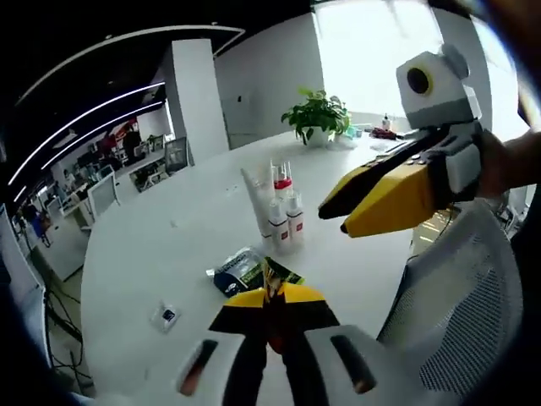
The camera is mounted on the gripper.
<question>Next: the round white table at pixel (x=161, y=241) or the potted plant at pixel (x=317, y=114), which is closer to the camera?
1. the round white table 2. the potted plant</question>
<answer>1</answer>
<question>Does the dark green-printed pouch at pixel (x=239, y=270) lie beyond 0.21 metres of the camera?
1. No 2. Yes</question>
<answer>2</answer>
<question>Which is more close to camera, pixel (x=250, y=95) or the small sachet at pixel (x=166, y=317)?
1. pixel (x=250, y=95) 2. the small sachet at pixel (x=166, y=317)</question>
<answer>2</answer>
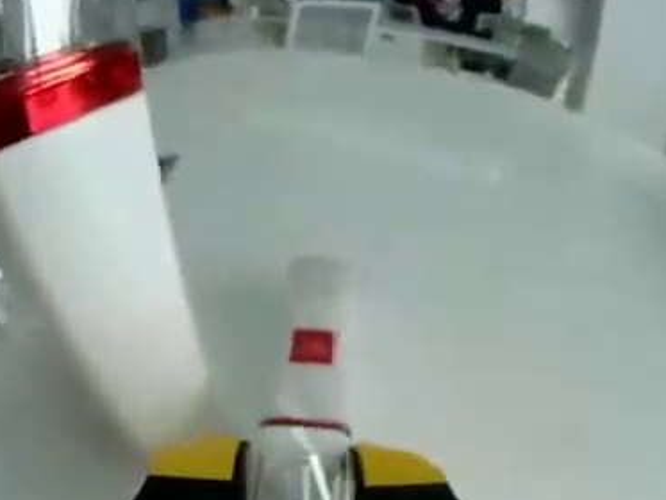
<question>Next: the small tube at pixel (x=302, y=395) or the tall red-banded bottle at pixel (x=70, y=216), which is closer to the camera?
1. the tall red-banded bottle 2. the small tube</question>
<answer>1</answer>
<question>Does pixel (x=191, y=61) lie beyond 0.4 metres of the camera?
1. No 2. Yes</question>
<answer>2</answer>
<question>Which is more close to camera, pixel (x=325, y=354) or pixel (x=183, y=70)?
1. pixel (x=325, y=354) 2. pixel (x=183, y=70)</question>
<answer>1</answer>
